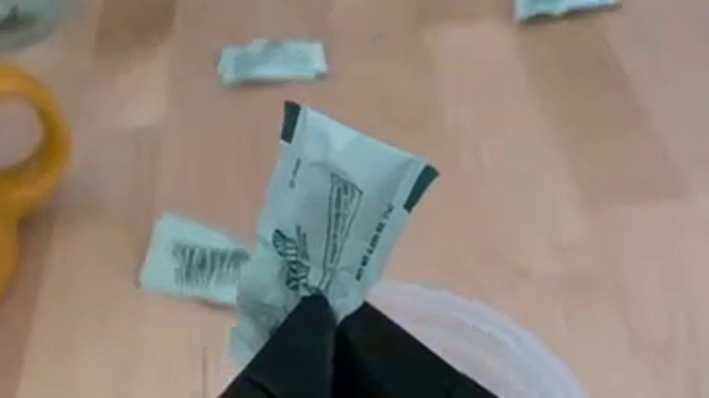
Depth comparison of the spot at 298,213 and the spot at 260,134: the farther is the spot at 260,134.
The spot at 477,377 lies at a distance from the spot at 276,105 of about 7.2 in.
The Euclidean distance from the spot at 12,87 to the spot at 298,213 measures 7.1 in.
